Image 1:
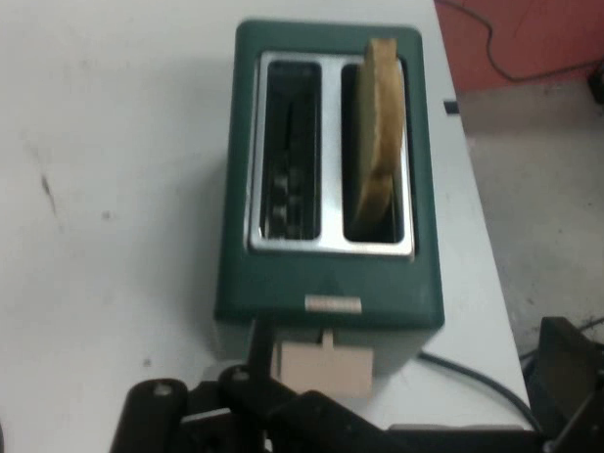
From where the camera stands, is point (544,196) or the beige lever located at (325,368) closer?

the beige lever located at (325,368)

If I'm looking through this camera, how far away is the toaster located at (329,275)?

about 12.8 in

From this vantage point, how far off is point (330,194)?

about 13.7 in

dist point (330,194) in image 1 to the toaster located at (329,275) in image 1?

about 2.0 in

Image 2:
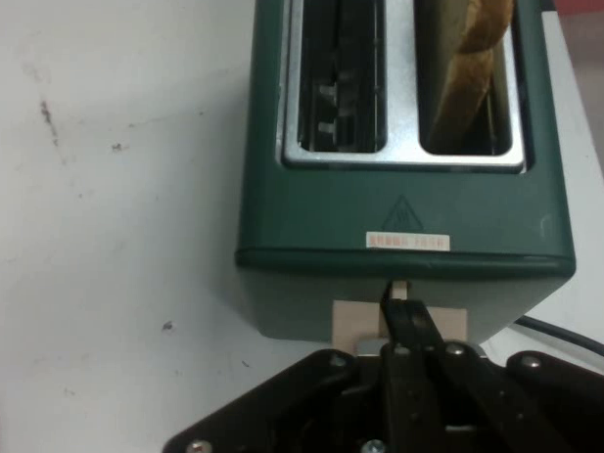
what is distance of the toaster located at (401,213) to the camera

about 8.6 in

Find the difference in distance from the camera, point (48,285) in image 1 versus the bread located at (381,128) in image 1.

about 6.7 in

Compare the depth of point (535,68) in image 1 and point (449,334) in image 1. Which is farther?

point (535,68) in image 1

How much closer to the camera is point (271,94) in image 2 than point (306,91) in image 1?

6.7 in

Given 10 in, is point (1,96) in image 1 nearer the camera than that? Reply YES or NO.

NO

